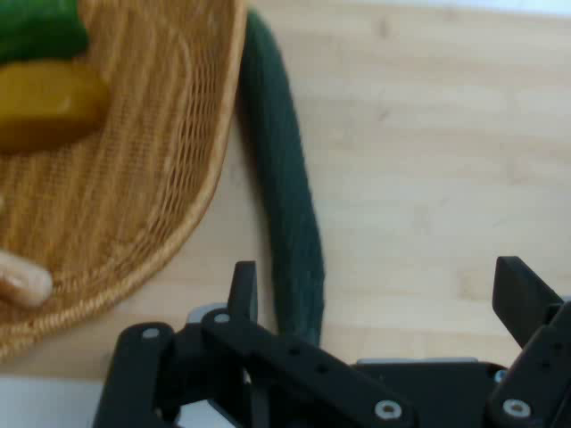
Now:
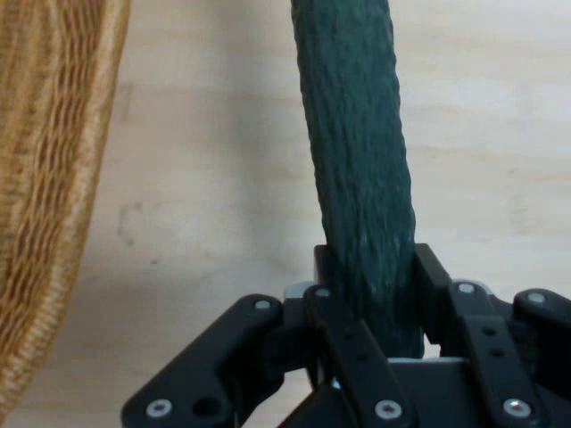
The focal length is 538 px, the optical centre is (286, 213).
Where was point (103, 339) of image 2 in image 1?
[221, 247]
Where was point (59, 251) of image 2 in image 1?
[212, 159]
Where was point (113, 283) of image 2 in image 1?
[227, 213]
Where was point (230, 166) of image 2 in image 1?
[303, 142]
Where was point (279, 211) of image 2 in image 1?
[338, 171]
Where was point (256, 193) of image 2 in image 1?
[321, 160]
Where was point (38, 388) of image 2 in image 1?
[180, 275]
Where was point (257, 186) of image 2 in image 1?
[322, 155]
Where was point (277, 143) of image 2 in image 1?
[336, 128]
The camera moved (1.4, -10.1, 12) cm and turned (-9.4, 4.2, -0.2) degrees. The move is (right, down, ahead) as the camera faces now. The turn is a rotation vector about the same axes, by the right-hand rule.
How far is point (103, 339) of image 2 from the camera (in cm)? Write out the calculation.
In image 1: (221, 247)
Lens distortion: small
Corrected for the turn = (221, 247) rotated by (9.4, -4.2, 0.2) degrees = (180, 158)
Disparity in y = 158 − 339 = -181 px
Pixels from centre = 158 − 213 = -55 px
Depth = (focal length × move down − pixels from centre × move ahead) / disparity = (538 × (-10.1) − (-55) × 12) / (-181) = (-5433.8 − (-660)) / (-181) = -4773.8 / (-181) = 26.4 cm
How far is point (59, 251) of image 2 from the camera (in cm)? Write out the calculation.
In image 1: (212, 159)
Lens distortion: small
Corrected for the turn = (212, 159) rotated by (9.4, -4.2, 0.2) degrees = (169, 66)
Disparity in y = 66 − 251 = -185 px
Pixels from centre = 66 − 213 = -147 px
Depth = (focal length × move down − pixels from centre × move ahead) / disparity = (538 × (-10.1) − (-147) × 12) / (-185) = (-5433.8 − (-1764)) / (-185) = -3669.8 / (-185) = 19.8 cm
